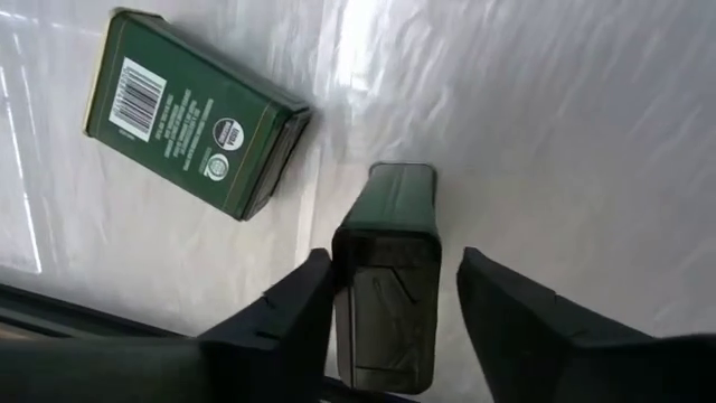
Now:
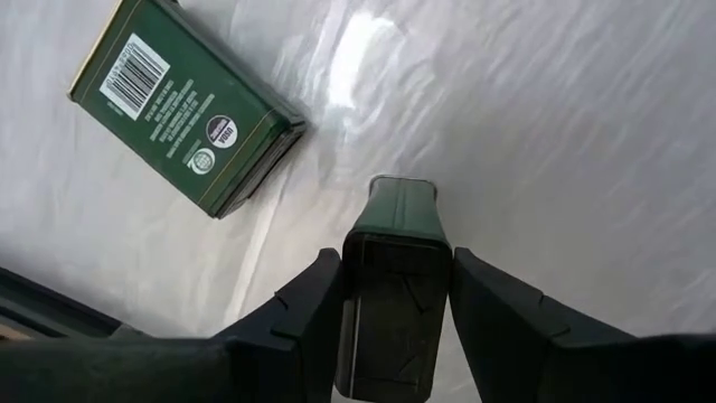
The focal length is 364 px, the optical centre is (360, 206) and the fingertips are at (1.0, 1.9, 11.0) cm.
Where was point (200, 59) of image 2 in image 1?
[193, 68]
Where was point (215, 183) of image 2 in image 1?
[233, 186]
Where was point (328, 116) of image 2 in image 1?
[330, 96]
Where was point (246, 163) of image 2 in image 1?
[258, 161]
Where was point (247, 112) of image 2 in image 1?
[248, 109]
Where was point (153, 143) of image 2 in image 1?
[169, 160]
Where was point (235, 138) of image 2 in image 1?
[242, 137]
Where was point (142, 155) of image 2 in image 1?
[161, 173]
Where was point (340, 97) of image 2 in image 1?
[339, 74]
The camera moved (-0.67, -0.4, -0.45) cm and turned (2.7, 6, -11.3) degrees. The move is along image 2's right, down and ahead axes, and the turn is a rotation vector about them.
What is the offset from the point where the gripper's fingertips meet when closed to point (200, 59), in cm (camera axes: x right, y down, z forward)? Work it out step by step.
Same point in image 1: (193, 68)
Lens distortion: small
Corrected for the turn = (193, 68) rotated by (-2.7, -6, 11.3) degrees = (179, 46)
Shift in x = 179 - 200 = -21 px
Pixels from centre = 179 - 360 = -181 px
Depth = (focal length × move right - pixels from centre × move ahead) / shift = (364 × (-0.67) - (-181) × (-0.45)) / (-21) = (-243.88 - 81.45) / (-21) = -325.33 / (-21) = 15.5 cm
Right of the camera = (x - centre x) × depth / focal length = (200 - 360) × 15.5 / 364 = -6.8 cm
Down from the camera = (y - centre y) × depth / focal length = (59 - 206) × 15.5 / 364 = -6.3 cm
Offset = (right, down, depth) - fingertips = (-6.8, -6.3, 15.5) - (1.0, 1.9, 11.0) = (-7.8, -8.2, 4.5) cm
Between the fingers? no
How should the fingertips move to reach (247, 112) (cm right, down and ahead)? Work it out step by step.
Same point in image 1: (248, 109)
Lens distortion: small
Corrected for the turn = (248, 109) rotated by (-2.7, -6, 11.3) degrees = (227, 100)
Shift in x = 227 - 247 = -20 px
Pixels from centre = 227 - 360 = -133 px
Depth = (focal length × move right - pixels from centre × move ahead) / shift = (364 × (-0.67) - (-133) × (-0.45)) / (-20) = (-243.88 - 59.85) / (-20) = -303.73 / (-20) = 15.2 cm
Right of the camera = (x - centre x) × depth / focal length = (247 - 360) × 15.2 / 364 = -4.7 cm
Down from the camera = (y - centre y) × depth / focal length = (112 - 206) × 15.2 / 364 = -3.9 cm
Offset = (right, down, depth) - fingertips = (-4.7, -3.9, 15.2) - (1.0, 1.9, 11.0) = (-5.7, -5.8, 4.2) cm
Between the fingers? no
